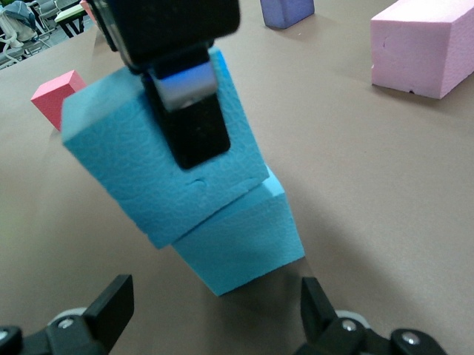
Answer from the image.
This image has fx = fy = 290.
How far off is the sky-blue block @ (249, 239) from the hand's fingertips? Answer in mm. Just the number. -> 35
